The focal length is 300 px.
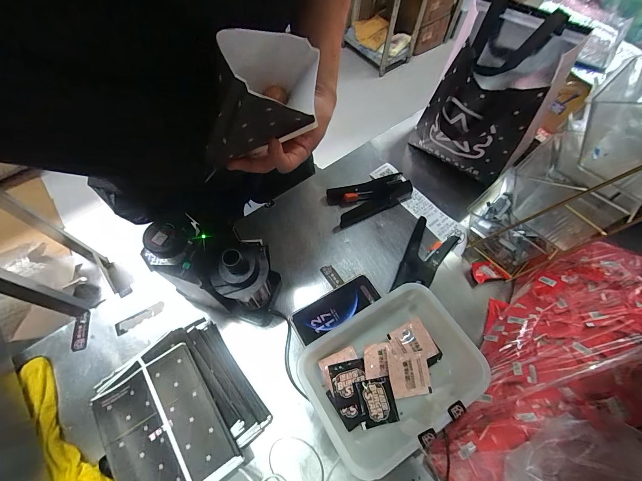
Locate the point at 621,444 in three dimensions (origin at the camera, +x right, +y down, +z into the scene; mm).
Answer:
(354, 240, 352)

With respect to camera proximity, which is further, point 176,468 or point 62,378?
point 62,378

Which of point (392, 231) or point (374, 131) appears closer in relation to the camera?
point (392, 231)

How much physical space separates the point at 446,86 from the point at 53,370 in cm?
81.4

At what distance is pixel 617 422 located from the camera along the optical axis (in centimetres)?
37.5

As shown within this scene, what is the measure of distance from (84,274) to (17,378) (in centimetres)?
89.9

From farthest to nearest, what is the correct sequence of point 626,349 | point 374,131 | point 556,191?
point 374,131 → point 556,191 → point 626,349

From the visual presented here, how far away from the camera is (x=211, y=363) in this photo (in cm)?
46.6

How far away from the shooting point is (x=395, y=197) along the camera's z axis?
24.51 inches

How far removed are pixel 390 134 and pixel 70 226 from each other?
58.32 inches

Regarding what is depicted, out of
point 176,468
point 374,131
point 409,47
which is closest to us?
point 176,468

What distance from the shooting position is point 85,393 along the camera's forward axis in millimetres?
468

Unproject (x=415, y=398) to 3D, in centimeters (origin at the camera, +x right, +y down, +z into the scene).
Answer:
(14.9, 25.0, 47.3)

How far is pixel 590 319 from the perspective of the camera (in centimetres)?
45.1

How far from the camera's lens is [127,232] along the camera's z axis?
4.516 ft

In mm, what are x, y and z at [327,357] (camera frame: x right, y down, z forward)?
(11, 192, 490)

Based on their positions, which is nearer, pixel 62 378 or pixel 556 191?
pixel 62 378

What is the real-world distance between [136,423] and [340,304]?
1.123 feet

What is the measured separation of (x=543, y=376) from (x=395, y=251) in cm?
29.2

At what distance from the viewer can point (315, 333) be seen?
0.50m

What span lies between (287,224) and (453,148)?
36.5 cm

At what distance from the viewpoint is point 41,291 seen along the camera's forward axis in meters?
0.80

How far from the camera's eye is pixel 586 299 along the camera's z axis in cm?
45.7
